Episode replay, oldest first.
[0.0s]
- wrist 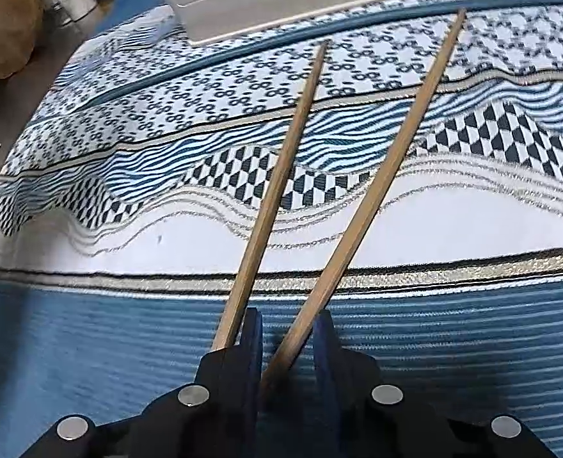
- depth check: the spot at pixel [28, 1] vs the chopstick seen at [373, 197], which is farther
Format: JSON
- {"estimate": "spot at pixel [28, 1]"}
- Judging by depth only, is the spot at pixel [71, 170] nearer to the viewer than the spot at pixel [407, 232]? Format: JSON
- {"estimate": false}
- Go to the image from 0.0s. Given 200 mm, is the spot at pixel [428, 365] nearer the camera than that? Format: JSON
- {"estimate": true}
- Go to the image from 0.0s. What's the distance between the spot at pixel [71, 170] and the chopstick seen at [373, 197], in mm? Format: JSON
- {"estimate_mm": 233}
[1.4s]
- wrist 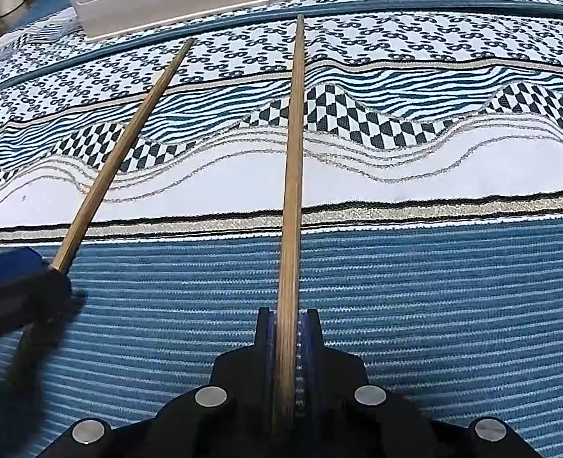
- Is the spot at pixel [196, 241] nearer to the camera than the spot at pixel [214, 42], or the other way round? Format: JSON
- {"estimate": "spot at pixel [196, 241]"}
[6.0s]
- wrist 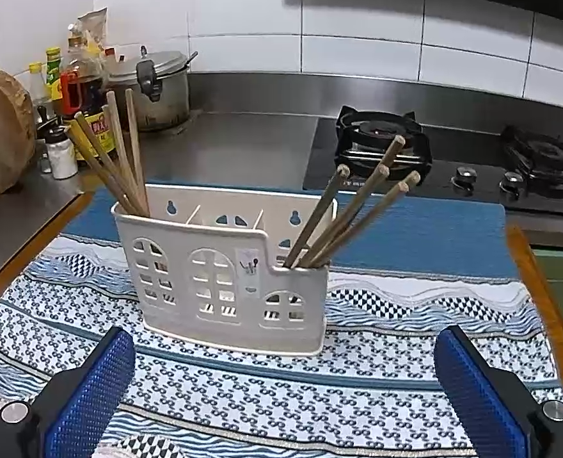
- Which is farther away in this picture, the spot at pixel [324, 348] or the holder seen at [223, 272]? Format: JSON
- {"estimate": "spot at pixel [324, 348]"}
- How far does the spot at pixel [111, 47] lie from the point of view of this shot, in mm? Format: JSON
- {"estimate_mm": 1055}
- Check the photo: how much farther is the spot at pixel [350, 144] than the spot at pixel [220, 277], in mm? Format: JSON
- {"estimate_mm": 494}
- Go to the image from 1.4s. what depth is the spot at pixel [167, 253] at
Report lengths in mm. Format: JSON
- {"estimate_mm": 156}
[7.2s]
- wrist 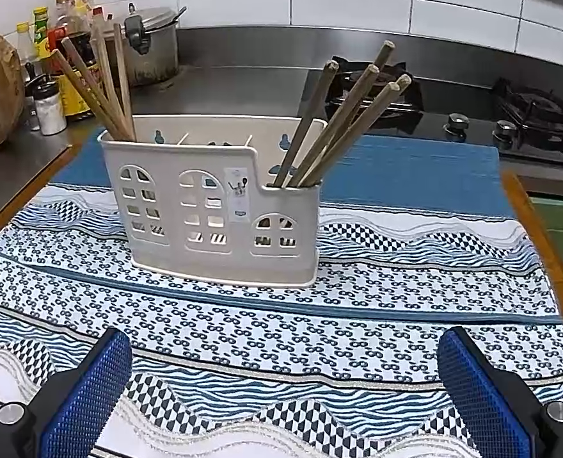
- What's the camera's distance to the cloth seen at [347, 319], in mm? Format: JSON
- {"estimate_mm": 338}
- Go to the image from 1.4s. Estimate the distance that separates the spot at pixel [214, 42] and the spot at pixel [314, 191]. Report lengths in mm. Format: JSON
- {"estimate_mm": 150}
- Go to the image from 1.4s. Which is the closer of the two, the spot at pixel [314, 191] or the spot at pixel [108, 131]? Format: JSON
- {"estimate": "spot at pixel [314, 191]"}
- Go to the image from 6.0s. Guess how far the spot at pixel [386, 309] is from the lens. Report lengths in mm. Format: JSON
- {"estimate_mm": 421}
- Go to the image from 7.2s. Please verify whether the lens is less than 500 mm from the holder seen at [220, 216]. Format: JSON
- {"estimate": true}
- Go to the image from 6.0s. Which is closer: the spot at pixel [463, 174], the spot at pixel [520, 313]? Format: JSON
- {"estimate": "spot at pixel [520, 313]"}
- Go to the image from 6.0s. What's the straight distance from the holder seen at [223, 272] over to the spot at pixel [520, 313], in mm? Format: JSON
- {"estimate_mm": 340}
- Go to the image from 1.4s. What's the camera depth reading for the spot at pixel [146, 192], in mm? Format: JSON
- {"estimate_mm": 176}
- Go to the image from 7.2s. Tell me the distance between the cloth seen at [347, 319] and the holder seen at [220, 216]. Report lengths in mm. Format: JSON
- {"estimate_mm": 142}
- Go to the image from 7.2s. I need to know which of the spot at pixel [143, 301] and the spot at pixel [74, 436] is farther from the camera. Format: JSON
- {"estimate": "spot at pixel [143, 301]"}
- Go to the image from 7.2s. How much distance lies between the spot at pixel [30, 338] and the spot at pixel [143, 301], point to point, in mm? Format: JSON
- {"estimate_mm": 125}
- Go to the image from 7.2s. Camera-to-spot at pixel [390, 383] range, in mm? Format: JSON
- {"estimate_mm": 287}
